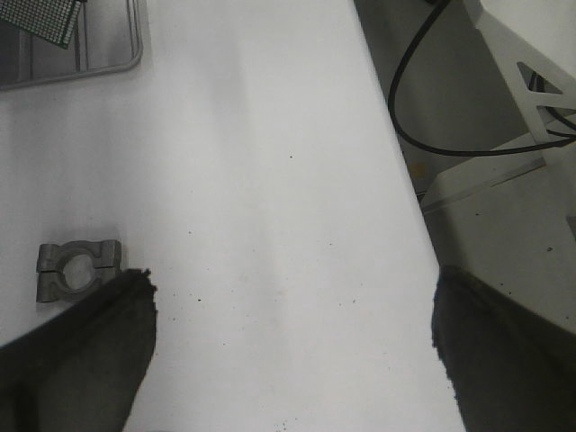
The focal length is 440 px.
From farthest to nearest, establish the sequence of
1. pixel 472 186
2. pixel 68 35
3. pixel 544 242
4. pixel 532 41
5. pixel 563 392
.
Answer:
pixel 472 186
pixel 544 242
pixel 532 41
pixel 68 35
pixel 563 392

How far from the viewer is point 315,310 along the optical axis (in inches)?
11.64

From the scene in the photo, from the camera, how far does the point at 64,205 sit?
320mm

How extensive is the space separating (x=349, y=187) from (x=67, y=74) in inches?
9.41

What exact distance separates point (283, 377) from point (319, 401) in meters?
0.026

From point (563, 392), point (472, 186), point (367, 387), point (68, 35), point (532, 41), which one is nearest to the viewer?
point (563, 392)

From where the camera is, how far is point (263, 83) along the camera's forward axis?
354 mm

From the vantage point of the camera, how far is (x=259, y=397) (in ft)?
0.915

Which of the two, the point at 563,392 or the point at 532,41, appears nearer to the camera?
the point at 563,392

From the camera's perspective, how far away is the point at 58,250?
299 millimetres

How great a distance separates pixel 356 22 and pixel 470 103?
95.7cm

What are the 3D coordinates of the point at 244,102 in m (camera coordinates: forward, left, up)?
(0.348, 0.035, 0.074)

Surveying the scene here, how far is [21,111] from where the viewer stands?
0.345 metres

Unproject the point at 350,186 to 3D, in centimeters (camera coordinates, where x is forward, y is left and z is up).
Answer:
(32.4, -4.5, 0.7)

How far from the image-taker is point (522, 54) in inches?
13.91

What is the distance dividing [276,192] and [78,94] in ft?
0.579

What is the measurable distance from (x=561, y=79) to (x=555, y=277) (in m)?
0.305

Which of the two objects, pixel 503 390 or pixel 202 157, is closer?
pixel 503 390

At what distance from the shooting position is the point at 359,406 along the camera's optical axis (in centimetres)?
27.7

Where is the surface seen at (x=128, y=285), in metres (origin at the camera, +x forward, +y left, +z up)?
(0.096, 0.035, -0.019)

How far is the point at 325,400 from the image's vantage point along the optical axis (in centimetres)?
27.8

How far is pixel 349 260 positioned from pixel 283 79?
15.3cm

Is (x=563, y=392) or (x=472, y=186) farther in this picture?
(x=472, y=186)
